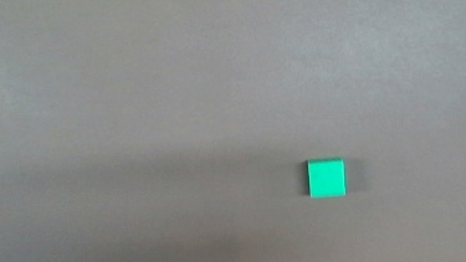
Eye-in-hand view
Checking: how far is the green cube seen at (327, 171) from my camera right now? 48.7 cm, roughly.
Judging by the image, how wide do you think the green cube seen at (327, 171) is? 3.6 cm wide.
